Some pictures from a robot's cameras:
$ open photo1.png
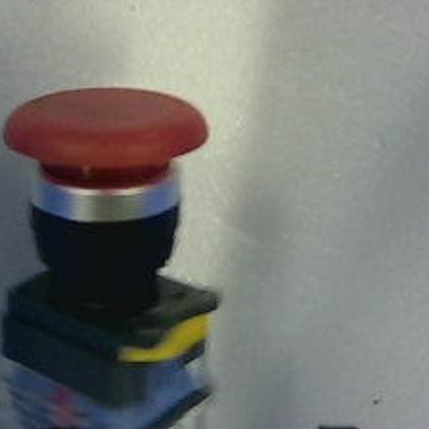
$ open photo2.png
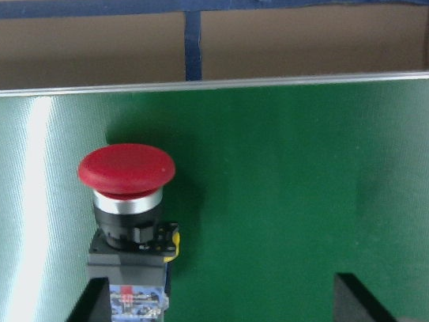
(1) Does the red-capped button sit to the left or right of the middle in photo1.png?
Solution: Left.
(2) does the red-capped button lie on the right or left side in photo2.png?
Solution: Left.
